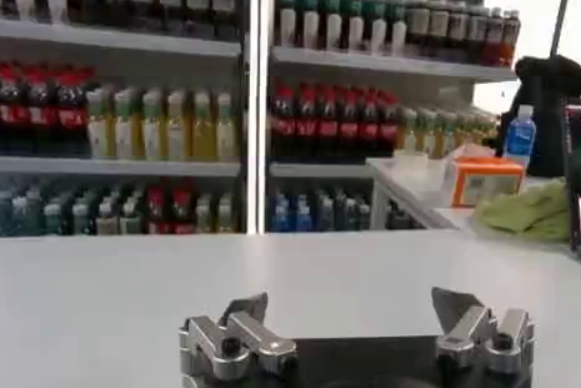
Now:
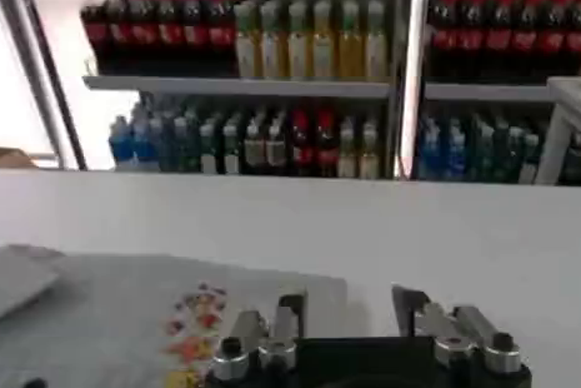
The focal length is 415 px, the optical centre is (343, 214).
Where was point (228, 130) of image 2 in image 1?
[77, 209]
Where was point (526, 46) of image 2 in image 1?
[350, 134]
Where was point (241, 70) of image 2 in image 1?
[93, 151]
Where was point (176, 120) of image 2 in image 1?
[15, 200]
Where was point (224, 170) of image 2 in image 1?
hidden
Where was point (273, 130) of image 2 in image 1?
[127, 208]
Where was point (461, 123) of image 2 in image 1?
[307, 197]
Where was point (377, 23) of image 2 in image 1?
[227, 112]
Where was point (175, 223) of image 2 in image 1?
[18, 274]
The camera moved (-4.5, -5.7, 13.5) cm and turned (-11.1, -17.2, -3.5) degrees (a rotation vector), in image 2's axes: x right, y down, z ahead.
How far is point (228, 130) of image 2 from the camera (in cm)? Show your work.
In image 1: (77, 209)
Lens distortion: small
Corrected for the turn = (77, 209) rotated by (11.1, 17.2, 3.5) degrees = (228, 122)
Parallax in y = 122 − 130 = -8 px, too small to triangulate
Estimated depth ≈ 126.0 cm
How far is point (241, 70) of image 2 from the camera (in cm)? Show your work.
In image 1: (93, 151)
Lens distortion: small
Corrected for the turn = (93, 151) rotated by (11.1, 17.2, 3.5) degrees = (239, 67)
Parallax in y = 67 − 70 = -3 px, too small to triangulate
Estimated depth ≈ 117.1 cm
